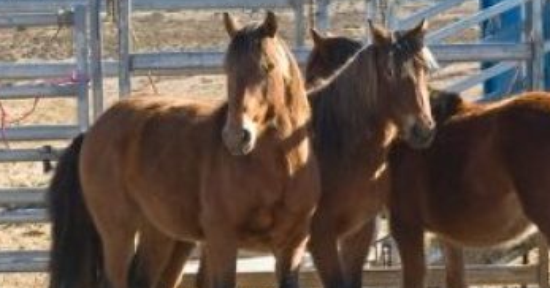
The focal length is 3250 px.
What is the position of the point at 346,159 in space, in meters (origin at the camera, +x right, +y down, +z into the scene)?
(0.33, 0.07, 14.98)

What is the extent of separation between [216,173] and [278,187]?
34 cm

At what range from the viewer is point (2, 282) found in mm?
24021

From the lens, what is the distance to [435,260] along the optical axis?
1930 cm

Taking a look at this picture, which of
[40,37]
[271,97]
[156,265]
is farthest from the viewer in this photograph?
[40,37]

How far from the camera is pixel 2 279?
80.1ft

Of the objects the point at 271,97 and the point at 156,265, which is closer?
the point at 271,97

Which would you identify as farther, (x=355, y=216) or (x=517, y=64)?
(x=517, y=64)

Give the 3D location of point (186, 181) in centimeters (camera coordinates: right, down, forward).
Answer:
(-40, 17, 1477)

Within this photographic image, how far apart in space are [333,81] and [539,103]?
1.28 meters

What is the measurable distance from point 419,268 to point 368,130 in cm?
118

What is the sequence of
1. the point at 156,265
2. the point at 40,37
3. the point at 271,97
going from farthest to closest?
the point at 40,37 > the point at 156,265 > the point at 271,97

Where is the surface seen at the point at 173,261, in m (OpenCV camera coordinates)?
(-0.51, 0.60, 16.49)

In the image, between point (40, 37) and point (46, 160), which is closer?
point (46, 160)

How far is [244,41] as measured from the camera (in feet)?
44.5

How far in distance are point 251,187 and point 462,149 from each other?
1467 mm

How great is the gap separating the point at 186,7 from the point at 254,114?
753cm

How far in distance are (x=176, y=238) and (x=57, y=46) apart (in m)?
49.0

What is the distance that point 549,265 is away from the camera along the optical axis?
55.3ft

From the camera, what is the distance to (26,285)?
23653mm

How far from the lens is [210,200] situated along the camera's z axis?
46.7 feet

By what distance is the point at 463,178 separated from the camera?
15.1 metres

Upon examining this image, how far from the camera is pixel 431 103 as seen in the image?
15673mm
